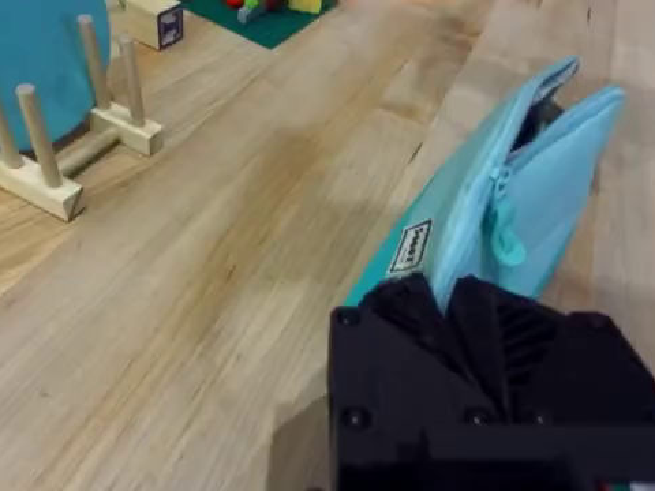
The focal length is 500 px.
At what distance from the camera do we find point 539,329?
0.139 metres

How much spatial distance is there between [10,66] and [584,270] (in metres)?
0.348

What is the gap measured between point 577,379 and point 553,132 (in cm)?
15.3

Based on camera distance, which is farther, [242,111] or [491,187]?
[242,111]

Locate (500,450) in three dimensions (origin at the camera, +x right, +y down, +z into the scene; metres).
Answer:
(0.031, 0.037, 0.090)

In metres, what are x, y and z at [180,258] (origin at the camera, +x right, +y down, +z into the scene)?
(-0.078, 0.007, 0.264)

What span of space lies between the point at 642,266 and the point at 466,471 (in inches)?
12.08

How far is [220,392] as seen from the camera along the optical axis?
222mm

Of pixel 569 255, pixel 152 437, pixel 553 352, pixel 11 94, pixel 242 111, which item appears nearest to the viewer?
pixel 553 352

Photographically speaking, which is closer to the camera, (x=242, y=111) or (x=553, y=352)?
(x=553, y=352)

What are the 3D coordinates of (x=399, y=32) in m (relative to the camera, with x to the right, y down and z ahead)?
(0.068, -0.204, 0.479)

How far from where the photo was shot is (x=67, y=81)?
0.281m

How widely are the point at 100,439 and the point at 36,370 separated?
0.143 feet

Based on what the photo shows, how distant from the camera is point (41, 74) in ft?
0.870

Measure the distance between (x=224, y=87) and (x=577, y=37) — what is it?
16.42 inches

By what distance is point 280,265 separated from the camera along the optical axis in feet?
0.901

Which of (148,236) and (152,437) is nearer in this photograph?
(152,437)

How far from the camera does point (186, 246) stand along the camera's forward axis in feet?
0.885

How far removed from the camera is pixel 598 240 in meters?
0.342

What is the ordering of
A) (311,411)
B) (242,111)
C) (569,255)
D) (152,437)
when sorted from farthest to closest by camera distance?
(242,111) → (569,255) → (311,411) → (152,437)

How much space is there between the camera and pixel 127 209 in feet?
0.913

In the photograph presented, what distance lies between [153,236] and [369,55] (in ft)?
0.888

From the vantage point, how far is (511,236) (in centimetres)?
22.2
